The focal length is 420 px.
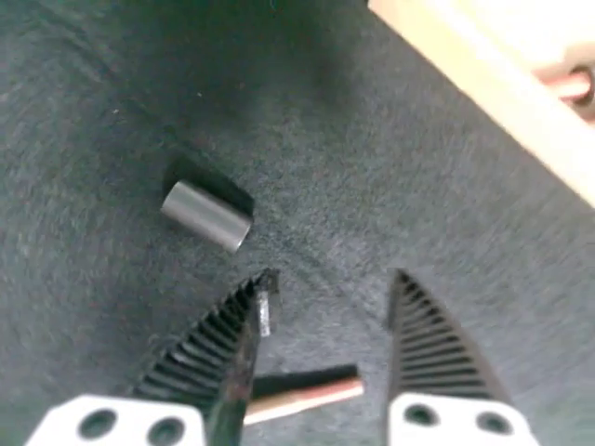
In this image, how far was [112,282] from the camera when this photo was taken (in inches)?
7.94

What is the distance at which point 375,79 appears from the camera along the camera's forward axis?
20.1cm

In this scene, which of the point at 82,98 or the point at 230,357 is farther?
the point at 82,98

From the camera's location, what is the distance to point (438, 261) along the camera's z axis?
212 millimetres

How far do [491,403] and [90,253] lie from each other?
180 millimetres

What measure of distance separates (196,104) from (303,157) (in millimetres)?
56

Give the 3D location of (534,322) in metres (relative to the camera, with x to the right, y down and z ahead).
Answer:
(0.124, 0.055, 0.218)

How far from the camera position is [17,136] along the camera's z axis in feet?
0.632

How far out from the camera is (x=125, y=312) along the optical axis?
0.204 meters

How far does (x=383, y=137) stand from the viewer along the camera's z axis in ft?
0.671

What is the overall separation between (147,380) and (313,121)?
0.148 metres

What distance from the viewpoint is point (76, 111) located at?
0.193m

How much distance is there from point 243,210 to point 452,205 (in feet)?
0.338

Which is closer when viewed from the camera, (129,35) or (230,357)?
(230,357)

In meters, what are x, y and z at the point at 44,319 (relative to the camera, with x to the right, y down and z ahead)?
(-0.119, 0.049, 0.202)

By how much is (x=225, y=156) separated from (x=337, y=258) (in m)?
0.074

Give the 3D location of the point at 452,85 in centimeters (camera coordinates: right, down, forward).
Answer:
(7.5, -6.2, 20.0)

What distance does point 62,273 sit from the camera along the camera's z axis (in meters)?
0.200

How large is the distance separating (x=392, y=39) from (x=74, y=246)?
17.8cm

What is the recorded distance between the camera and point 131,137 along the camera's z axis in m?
0.195

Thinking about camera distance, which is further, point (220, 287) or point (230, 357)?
point (220, 287)
